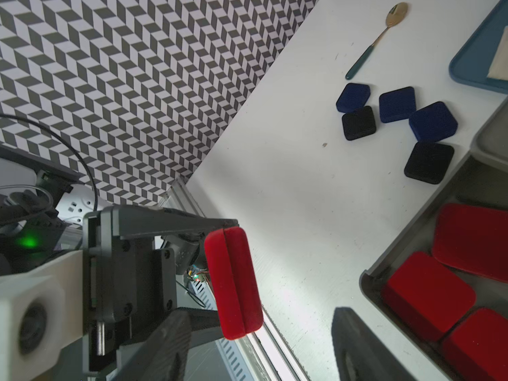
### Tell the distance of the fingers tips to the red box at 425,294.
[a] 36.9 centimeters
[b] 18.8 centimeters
[b] 18.8 centimeters

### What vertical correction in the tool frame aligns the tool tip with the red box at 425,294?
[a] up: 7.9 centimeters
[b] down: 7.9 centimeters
[b] down: 7.9 centimeters

